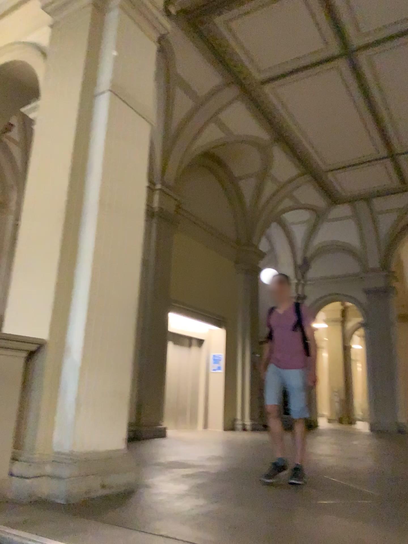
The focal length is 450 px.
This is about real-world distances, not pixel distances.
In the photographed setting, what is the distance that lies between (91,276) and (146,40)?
2412 millimetres

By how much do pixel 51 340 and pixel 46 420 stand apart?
545 millimetres

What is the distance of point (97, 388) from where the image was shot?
131 inches

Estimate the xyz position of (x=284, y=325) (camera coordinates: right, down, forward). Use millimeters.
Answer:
(759, 520, 4320)

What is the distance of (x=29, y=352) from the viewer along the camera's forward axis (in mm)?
3158

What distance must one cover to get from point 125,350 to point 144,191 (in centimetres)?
144

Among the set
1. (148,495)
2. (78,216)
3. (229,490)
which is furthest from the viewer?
(78,216)

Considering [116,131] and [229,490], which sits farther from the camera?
[116,131]

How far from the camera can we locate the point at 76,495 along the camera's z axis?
9.50ft

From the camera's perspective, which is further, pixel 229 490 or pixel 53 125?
pixel 53 125

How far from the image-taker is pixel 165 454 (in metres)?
4.91

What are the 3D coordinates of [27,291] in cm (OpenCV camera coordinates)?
(-134, 16, 343)

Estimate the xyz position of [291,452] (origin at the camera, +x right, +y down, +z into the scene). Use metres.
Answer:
(0.78, 1.64, 4.09)

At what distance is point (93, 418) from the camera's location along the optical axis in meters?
3.26

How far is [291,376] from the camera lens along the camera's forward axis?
413 cm

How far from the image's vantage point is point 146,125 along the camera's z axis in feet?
13.8

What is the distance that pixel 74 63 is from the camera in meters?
3.94

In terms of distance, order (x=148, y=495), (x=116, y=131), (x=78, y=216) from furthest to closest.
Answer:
1. (x=116, y=131)
2. (x=78, y=216)
3. (x=148, y=495)

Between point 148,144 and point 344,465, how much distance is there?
150 inches

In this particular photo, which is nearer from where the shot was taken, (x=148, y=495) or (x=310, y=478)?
(x=148, y=495)

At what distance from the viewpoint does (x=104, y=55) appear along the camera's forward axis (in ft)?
12.9

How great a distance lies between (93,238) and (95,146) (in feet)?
2.54

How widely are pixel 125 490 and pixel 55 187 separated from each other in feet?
7.63
